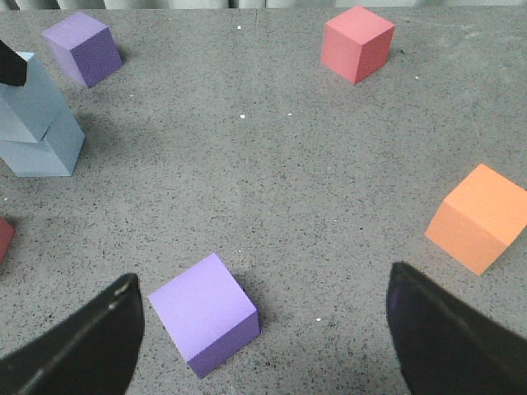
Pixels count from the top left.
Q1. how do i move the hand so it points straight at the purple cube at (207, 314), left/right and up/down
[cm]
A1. Just 4.3cm to the left and 12.1cm down.

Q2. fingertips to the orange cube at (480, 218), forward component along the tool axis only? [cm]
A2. The orange cube at (480, 218) is 21.0cm ahead.

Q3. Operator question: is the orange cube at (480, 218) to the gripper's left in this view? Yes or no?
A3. no

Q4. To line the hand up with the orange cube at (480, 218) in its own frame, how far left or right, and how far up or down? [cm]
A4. Move 17.6cm to the right and 7.1cm down.

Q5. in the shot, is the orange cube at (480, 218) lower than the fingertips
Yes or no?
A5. No.

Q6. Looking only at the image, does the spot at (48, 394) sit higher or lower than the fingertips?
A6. The spot at (48, 394) is lower in the image.

